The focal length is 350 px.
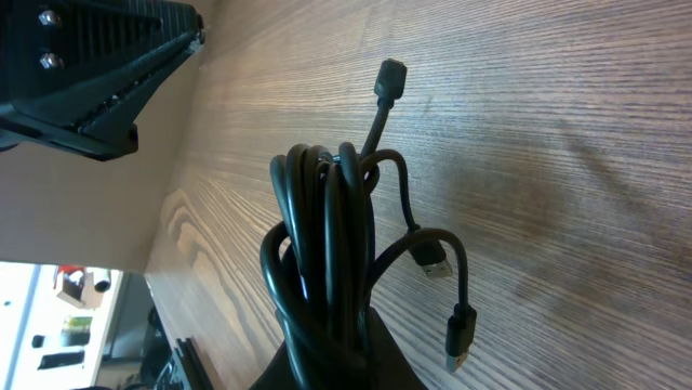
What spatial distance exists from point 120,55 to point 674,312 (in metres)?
0.246

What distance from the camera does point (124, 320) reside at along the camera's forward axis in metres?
1.986

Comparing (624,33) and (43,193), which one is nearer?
(624,33)

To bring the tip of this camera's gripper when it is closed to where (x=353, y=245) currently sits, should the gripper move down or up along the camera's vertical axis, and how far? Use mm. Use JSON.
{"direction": "up", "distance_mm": 23}

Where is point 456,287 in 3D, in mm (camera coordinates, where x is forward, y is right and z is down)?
(204, 67, 54)

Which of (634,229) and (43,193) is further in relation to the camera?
(43,193)

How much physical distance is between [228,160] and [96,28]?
1.286 ft

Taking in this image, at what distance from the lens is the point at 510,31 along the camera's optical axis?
20.9cm

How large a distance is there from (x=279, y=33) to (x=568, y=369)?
0.482 meters

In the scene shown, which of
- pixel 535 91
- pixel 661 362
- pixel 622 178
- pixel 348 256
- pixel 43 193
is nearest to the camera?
pixel 348 256

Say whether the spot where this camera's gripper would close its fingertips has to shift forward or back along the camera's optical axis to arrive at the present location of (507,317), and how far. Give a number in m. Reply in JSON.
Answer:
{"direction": "forward", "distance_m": 0.084}

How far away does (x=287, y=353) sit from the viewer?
6.7 cm

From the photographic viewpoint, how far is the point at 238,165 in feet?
1.644

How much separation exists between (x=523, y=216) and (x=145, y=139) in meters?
0.809

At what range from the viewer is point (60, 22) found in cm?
14.8

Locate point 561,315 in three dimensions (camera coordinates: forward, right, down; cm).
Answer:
(16.1, 10.1, 5.6)

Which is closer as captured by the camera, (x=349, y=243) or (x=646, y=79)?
(x=349, y=243)

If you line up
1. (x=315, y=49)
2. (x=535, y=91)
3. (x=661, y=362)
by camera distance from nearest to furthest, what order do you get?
(x=661, y=362) → (x=535, y=91) → (x=315, y=49)

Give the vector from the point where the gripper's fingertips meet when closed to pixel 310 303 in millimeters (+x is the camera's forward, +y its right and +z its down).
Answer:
(-21, -6, -12)

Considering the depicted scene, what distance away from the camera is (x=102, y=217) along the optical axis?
762mm

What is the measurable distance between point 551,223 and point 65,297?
2.278 metres

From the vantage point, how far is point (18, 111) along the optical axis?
143mm

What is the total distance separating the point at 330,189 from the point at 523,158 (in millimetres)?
148

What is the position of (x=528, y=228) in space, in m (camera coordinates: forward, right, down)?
(0.180, 0.096, 0.017)

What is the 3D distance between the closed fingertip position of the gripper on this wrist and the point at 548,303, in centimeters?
12.3

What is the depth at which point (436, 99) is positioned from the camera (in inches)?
9.62

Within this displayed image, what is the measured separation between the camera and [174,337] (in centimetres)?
57.6
